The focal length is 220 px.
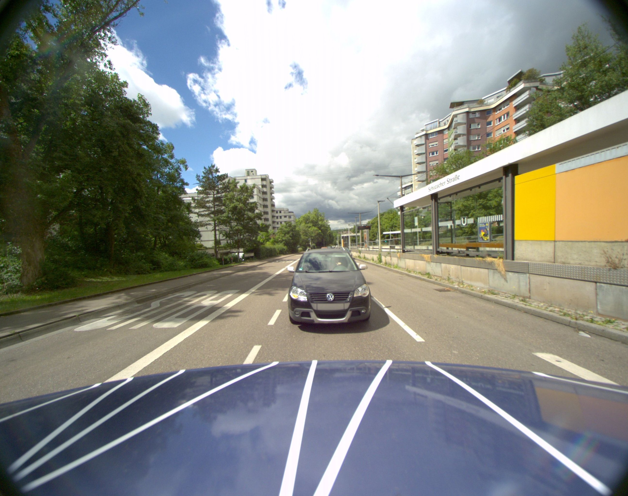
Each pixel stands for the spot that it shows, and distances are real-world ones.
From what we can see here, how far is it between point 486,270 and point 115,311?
10.4 m

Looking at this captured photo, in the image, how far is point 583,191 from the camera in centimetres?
399

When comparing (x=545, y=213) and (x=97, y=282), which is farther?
(x=97, y=282)

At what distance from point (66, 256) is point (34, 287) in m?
7.12

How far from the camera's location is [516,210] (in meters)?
5.35

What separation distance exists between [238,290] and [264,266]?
39.8 feet

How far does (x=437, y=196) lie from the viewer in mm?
8904

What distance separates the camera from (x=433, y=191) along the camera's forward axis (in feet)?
28.8

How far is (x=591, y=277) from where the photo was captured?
12.7 ft

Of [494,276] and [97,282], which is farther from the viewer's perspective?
[97,282]

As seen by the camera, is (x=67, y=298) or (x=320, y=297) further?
(x=67, y=298)

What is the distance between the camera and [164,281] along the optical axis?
1091cm

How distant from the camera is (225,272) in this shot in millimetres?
15321

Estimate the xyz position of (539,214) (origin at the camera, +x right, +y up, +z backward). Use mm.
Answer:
(4870, 774, -4794)

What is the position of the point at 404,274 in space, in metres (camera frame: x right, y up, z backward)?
(4.50, -1.21, -11.13)

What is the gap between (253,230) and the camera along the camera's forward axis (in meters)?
25.8

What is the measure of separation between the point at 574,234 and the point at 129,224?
19639 millimetres

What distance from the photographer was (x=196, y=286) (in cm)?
1000

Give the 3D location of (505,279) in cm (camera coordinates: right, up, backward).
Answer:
(489, -75, -566)

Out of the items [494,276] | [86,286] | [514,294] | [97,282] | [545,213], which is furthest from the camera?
[97,282]

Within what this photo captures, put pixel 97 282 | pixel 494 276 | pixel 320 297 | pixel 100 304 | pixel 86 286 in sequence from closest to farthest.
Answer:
1. pixel 320 297
2. pixel 494 276
3. pixel 100 304
4. pixel 86 286
5. pixel 97 282

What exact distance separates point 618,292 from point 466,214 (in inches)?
1405

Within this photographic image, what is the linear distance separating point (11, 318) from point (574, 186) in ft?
41.2
